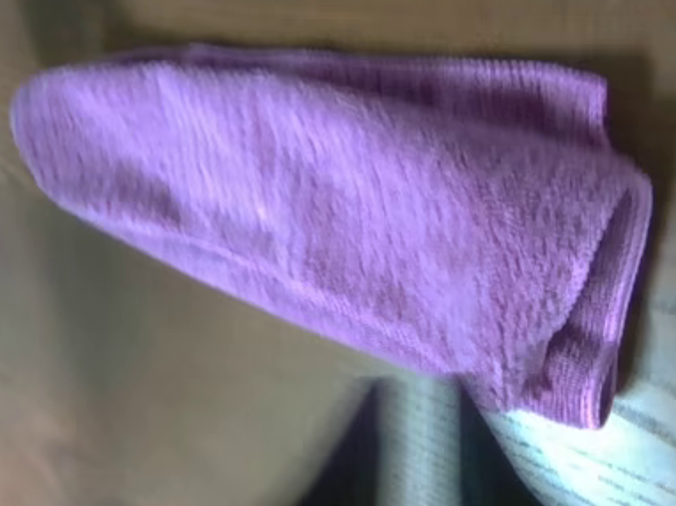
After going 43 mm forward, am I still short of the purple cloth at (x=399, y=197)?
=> yes
